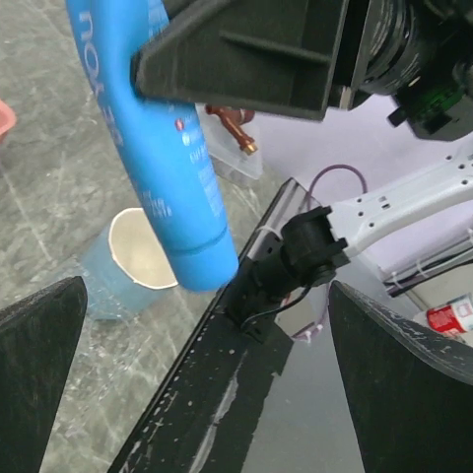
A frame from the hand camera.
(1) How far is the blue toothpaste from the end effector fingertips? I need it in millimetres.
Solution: 59
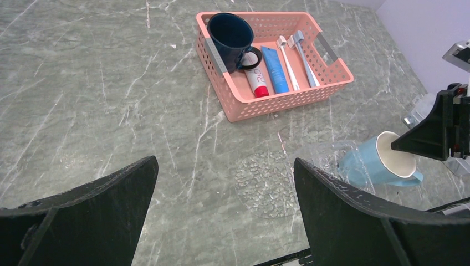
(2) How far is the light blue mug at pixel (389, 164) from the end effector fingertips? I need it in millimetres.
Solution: 376
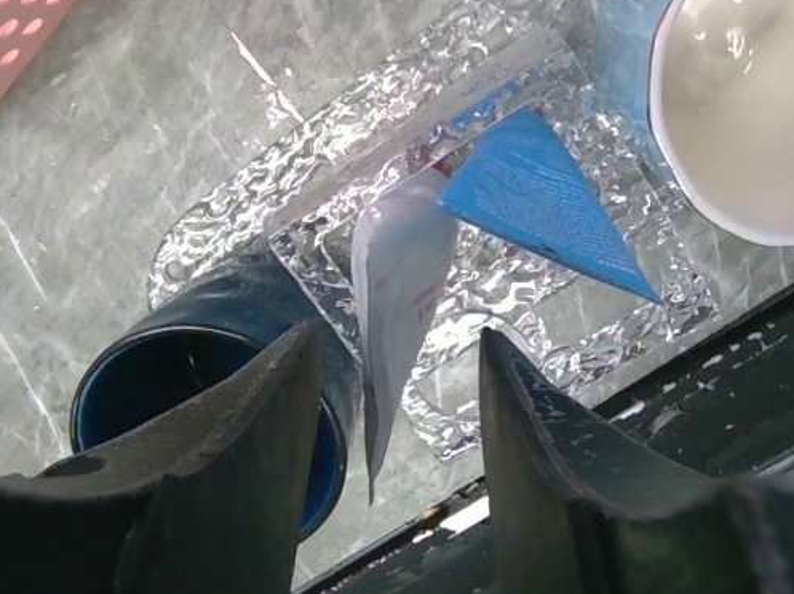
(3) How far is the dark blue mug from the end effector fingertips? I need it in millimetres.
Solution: 171
